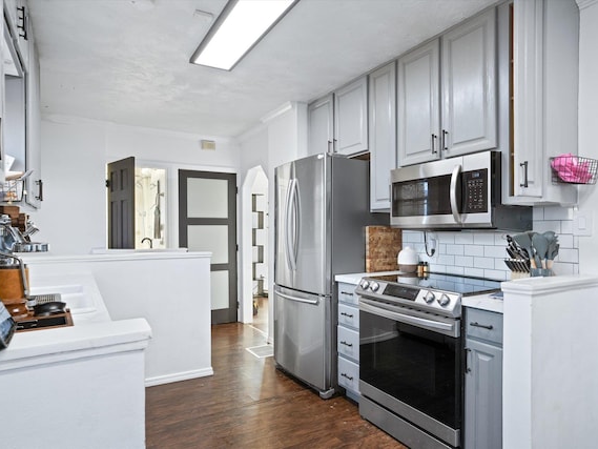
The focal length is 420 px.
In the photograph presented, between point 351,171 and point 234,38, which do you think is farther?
point 351,171

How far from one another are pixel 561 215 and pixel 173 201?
436 centimetres

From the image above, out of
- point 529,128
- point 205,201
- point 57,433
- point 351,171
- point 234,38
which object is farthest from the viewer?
point 205,201

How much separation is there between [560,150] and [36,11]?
296 cm

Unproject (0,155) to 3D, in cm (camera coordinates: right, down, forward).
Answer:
(-85, -20, 121)

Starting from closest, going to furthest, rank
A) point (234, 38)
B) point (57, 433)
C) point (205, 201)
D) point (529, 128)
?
1. point (57, 433)
2. point (529, 128)
3. point (234, 38)
4. point (205, 201)

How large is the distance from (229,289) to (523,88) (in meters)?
4.45

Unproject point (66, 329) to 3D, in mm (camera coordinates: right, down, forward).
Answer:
(-625, 283, 1138)

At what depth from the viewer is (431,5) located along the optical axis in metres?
2.29

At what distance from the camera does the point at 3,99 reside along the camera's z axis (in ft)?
4.43

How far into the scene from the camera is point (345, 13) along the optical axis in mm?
2384

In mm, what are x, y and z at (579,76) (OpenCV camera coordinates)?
(1493, -789, 2173)

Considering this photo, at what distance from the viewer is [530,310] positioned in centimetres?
172

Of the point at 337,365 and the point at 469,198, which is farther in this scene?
the point at 337,365

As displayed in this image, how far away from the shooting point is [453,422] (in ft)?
6.94

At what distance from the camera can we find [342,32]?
2.61 meters

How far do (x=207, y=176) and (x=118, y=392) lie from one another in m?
4.67

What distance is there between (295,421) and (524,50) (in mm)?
2540

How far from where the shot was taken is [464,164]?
2.38 meters

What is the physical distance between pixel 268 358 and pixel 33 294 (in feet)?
7.55

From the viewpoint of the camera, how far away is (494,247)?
270cm

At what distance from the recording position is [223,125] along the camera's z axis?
16.4 ft

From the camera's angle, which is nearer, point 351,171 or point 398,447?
point 398,447
